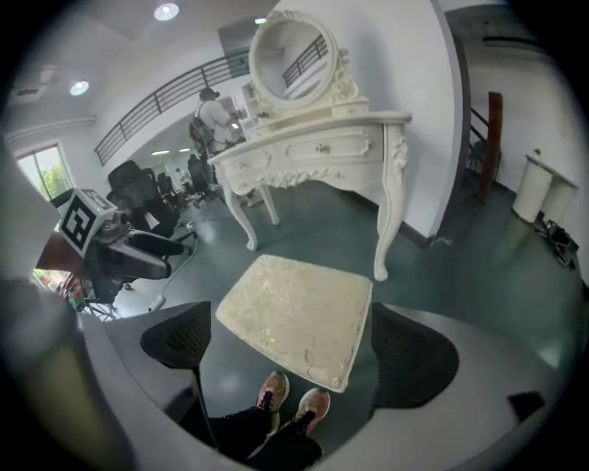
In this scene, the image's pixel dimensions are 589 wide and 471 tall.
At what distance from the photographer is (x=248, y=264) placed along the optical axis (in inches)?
42.05

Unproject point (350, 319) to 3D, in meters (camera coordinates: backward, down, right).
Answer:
(-0.252, 0.174, 0.112)

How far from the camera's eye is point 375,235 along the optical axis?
99.8 centimetres

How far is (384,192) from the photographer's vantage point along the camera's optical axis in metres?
0.449

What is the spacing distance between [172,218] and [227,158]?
3.743 ft

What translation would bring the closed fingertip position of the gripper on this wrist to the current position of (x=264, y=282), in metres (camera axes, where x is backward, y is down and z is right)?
(-0.267, 0.080, -0.080)

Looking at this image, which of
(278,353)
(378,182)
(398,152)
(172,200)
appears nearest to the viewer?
(278,353)

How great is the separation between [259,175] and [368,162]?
492 mm

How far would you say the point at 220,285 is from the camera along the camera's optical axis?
96.2 cm

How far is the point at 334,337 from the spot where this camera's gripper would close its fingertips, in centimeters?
21.1

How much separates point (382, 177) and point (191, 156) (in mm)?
4252

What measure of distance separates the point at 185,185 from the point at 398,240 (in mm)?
4582

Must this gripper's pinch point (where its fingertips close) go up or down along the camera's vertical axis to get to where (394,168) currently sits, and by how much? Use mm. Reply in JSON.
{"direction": "up", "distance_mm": 276}

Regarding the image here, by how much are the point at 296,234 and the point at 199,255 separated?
109.1cm

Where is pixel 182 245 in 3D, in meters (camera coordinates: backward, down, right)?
(-1.438, 0.120, -1.385)

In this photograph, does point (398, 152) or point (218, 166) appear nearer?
point (398, 152)

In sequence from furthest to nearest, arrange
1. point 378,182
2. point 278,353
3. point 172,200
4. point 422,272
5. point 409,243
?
point 172,200, point 409,243, point 422,272, point 378,182, point 278,353

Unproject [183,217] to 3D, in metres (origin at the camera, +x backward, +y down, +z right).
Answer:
(-2.626, -0.400, -2.509)

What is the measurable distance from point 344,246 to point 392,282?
1.322 ft

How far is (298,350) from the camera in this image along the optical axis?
228mm

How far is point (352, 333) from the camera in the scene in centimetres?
23.0

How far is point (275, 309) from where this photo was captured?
0.306 m

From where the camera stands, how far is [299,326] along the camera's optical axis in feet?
0.870

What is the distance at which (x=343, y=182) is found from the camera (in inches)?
18.89

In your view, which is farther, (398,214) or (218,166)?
(218,166)

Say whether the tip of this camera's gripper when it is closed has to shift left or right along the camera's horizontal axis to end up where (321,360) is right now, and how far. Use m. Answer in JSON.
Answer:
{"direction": "right", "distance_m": 0.055}

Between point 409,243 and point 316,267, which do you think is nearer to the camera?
point 316,267
